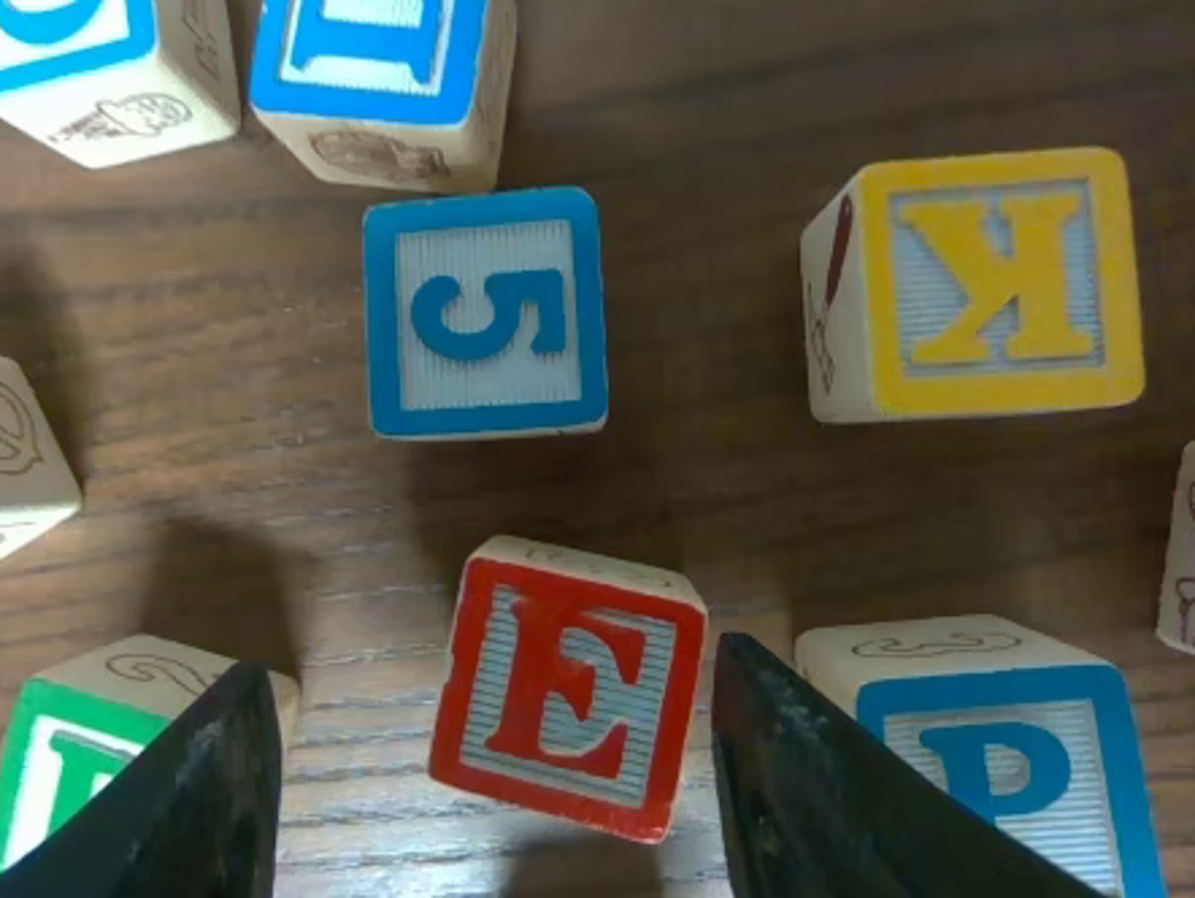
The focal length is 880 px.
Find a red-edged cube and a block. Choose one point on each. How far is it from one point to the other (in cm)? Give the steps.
Red-edged cube: at (566, 710), depth ≈ 10.5 cm
Block: at (969, 250), depth ≈ 10.2 cm
Gap in the image plane ≈ 7.2 cm
Depth gap = 10.5 - 10.2 = 0.3 cm
Distance = sqrt(gap in the image plane^2 + depth gap^2) = sqrt(7.2^2 + 0.3^2) = 7.2 cm
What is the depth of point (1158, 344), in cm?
12.7
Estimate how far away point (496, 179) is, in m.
0.14
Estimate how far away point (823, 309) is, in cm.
12.2
